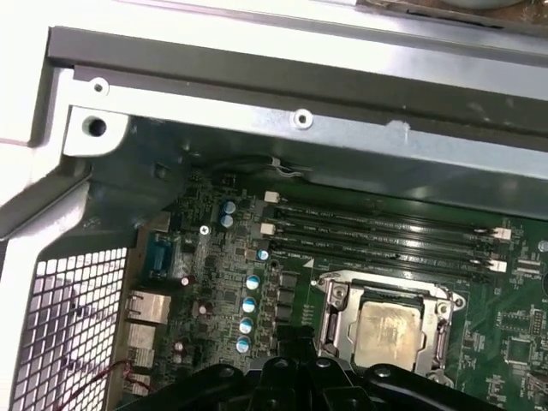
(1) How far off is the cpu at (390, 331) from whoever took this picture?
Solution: 218 millimeters
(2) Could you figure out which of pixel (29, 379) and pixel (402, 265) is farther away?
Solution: pixel (402, 265)
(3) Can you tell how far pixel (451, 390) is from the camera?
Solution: 97 millimeters
